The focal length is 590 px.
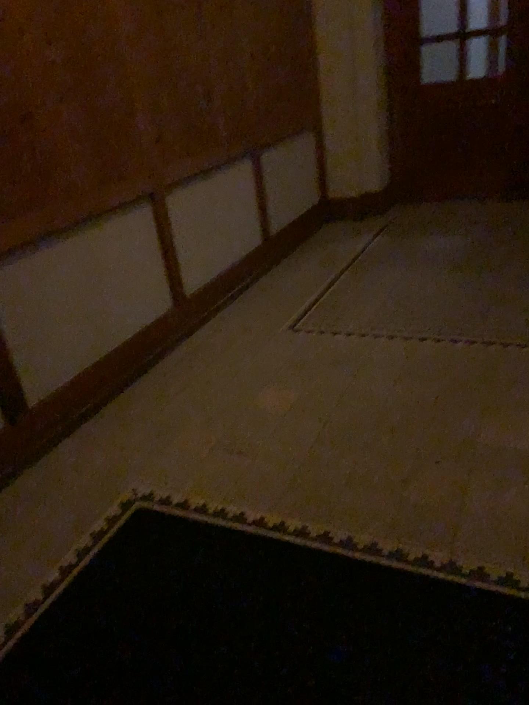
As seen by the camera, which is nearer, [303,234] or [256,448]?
[256,448]

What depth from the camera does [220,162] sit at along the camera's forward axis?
3.75 metres

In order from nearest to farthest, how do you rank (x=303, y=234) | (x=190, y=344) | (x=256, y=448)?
(x=256, y=448) < (x=190, y=344) < (x=303, y=234)

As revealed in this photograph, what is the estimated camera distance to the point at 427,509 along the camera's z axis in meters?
1.96

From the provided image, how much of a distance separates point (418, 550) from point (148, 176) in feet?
7.46

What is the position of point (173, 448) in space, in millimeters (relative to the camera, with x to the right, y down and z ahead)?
(-374, 435, 2449)

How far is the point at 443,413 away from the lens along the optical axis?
8.05 ft

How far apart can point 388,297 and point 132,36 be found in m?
2.00

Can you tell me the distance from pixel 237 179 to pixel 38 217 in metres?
1.81

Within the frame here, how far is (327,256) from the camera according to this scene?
14.7ft

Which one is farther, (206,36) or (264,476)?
(206,36)

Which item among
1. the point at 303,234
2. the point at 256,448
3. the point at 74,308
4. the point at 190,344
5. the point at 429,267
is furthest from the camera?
the point at 303,234

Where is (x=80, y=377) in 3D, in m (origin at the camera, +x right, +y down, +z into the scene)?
(-0.87, 0.15, 2.77)

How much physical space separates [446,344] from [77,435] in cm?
184

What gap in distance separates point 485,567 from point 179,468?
117 centimetres

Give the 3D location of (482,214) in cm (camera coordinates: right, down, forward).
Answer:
(185, -110, 497)

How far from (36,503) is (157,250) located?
1.54 metres

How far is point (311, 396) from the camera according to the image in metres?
2.69

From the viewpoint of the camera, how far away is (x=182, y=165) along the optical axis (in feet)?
11.0

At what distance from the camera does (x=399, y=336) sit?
123 inches

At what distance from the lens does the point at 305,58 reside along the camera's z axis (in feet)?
15.8

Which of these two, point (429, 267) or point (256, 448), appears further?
point (429, 267)

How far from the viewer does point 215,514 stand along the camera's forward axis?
80.7 inches
